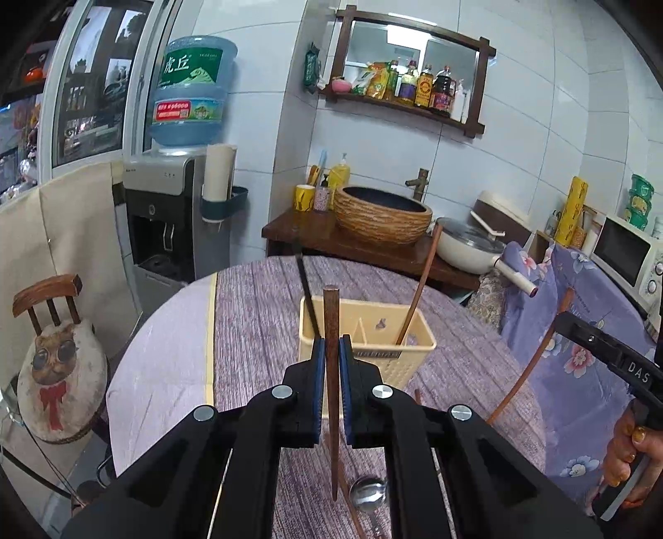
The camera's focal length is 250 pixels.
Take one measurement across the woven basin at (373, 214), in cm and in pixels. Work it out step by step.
Actual size ≈ 34.1 cm
Opposite edges: (334, 205), (427, 227)
Size in pixels = √((427 − 334)² + (227 − 205)²) = 96 px
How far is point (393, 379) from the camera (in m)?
0.267
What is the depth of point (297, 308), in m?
0.502
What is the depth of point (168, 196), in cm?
60.7
